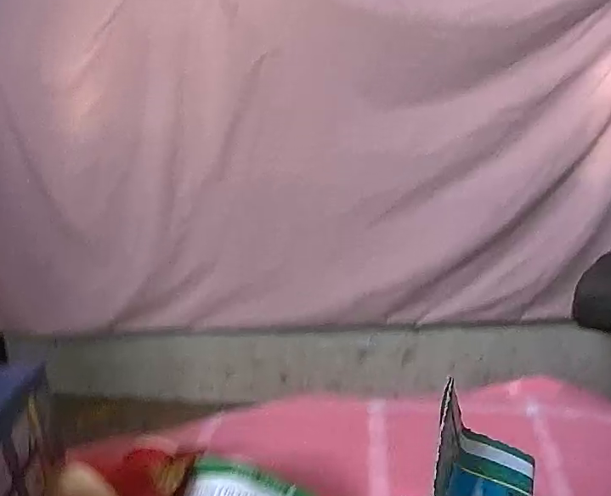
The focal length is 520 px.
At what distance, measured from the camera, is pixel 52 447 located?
0.28m

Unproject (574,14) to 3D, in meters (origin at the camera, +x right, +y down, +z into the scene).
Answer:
(0.555, -0.572, 0.991)

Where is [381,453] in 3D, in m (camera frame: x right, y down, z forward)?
(0.042, 0.117, 0.278)

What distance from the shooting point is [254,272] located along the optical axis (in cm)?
116.5

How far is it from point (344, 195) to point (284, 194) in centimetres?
12.9

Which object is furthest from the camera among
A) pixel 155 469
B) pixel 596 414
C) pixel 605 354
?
pixel 605 354

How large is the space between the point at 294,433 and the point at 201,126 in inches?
35.97

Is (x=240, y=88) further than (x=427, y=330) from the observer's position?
No

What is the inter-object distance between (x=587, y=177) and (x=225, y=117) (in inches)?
31.61

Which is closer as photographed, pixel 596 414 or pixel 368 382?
pixel 596 414

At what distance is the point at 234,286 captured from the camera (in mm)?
1175

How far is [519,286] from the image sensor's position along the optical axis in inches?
44.21

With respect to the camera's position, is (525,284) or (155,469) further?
(525,284)

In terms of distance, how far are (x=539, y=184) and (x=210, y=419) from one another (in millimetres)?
968

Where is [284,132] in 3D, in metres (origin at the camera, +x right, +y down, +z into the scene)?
(-0.052, -0.249, 1.101)

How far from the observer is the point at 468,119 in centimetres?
107.1

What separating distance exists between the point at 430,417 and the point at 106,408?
46.21 inches

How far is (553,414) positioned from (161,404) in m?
1.16

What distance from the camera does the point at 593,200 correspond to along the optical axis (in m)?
1.06

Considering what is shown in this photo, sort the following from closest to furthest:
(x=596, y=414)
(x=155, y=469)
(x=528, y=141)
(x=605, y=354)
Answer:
(x=155, y=469) → (x=596, y=414) → (x=528, y=141) → (x=605, y=354)

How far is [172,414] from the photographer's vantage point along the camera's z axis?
1.25m

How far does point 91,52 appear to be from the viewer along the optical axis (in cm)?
106.2

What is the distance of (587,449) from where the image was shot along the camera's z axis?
0.892 feet
